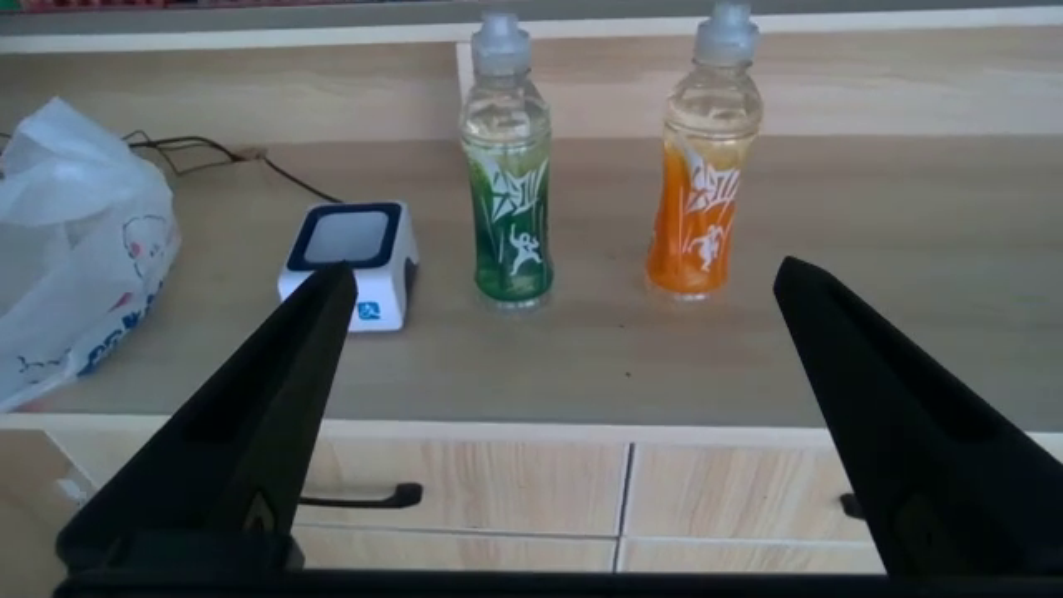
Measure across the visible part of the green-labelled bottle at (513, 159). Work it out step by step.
Physical span ≈ 5.5 cm
Endpoints: (469, 161), (549, 159)
Span in the image = √((549 - 469)² + (161 - 159)²) = 80 px
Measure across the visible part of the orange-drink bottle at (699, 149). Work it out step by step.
Physical span ≈ 5.6 cm
Endpoints: (663, 144), (745, 157)
Span in the image = √((745 - 663)² + (157 - 144)²) = 83 px
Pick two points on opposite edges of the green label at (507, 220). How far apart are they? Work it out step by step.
Physical span ≈ 5.3 cm
Endpoints: (475, 223), (547, 218)
Span in the image = √((547 - 475)² + (223 - 218)²) = 72 px
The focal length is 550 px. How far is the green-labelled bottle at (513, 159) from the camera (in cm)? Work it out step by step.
Depth = focal length × physical span / span in the image = 550 × 5.5 / 80 = 37.8 cm
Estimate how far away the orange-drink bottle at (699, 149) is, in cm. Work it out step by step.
Depth = focal length × physical span / span in the image = 550 × 5.6 / 83 = 37.1 cm
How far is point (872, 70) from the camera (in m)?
0.673
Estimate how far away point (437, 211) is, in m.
0.606
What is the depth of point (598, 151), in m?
0.712
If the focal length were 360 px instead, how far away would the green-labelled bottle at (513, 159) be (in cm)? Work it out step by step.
Depth = focal length × physical span / span in the image = 360 × 5.5 / 80 = 24.8 cm
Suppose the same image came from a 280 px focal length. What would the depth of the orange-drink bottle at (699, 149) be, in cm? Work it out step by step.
Depth = focal length × physical span / span in the image = 280 × 5.6 / 83 = 18.9 cm
